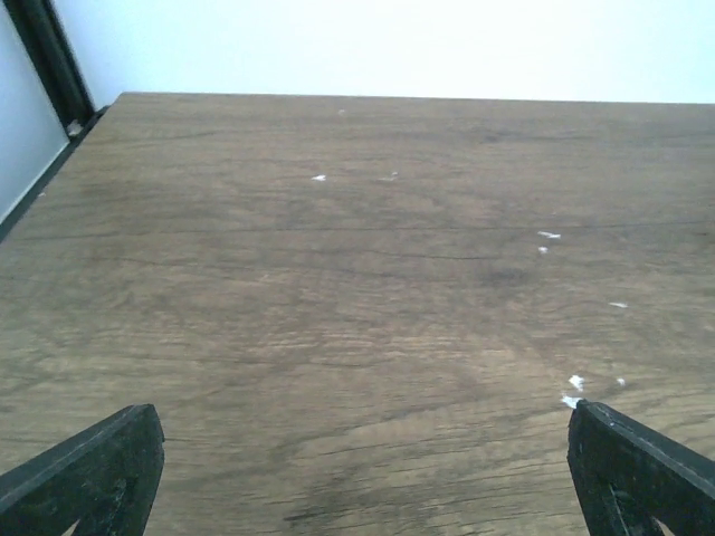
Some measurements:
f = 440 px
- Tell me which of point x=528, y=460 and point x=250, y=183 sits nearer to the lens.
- point x=528, y=460
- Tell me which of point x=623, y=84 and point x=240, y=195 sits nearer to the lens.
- point x=240, y=195
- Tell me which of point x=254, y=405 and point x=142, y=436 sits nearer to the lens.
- point x=142, y=436
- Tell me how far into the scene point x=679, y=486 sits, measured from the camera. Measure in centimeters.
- 6.2 cm
